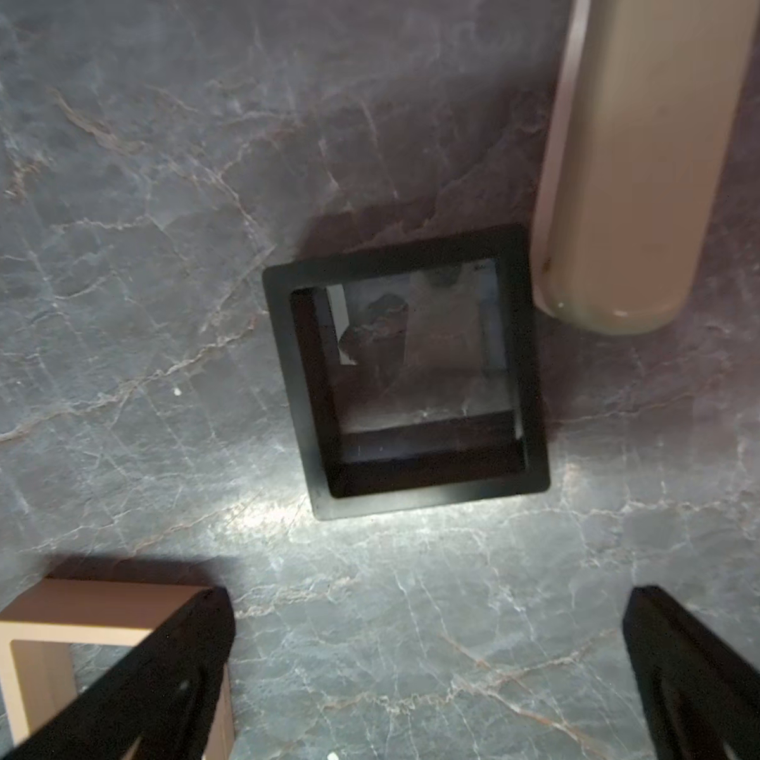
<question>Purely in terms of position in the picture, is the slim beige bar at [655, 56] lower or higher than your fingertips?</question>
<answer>higher</answer>
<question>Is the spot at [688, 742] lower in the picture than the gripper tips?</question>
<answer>yes</answer>
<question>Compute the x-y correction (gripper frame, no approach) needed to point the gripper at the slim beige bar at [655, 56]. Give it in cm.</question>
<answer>4.3 centimeters right, 10.2 centimeters up</answer>
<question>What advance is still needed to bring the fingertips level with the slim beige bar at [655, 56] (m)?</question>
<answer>around 0.033 meters</answer>
